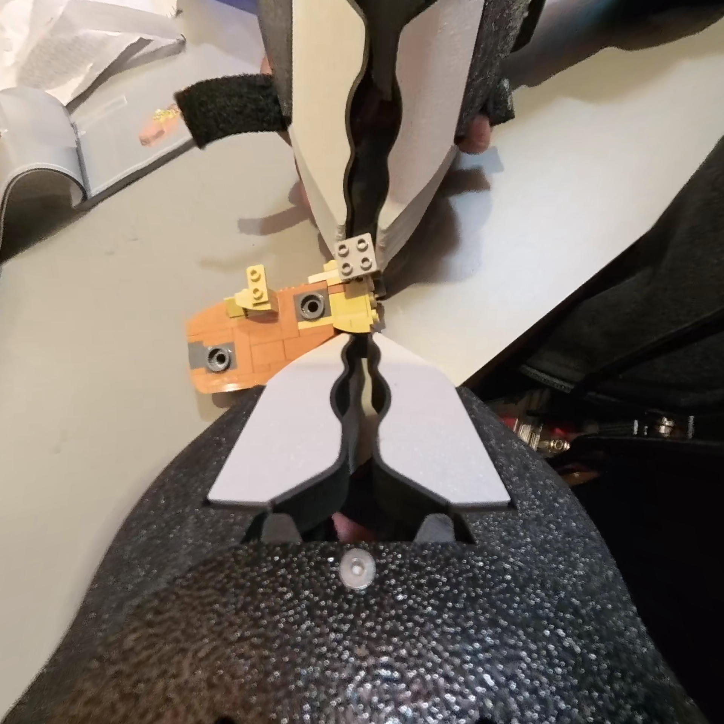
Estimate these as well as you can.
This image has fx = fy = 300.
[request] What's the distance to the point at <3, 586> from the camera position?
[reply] approximately 5.9 inches
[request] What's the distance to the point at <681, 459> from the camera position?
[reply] approximately 3.7 inches
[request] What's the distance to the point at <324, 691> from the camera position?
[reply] approximately 1.5 inches
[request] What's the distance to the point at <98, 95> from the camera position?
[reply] approximately 12.1 inches
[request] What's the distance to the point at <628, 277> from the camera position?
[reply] approximately 5.5 inches
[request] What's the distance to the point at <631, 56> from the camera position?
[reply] approximately 7.0 inches
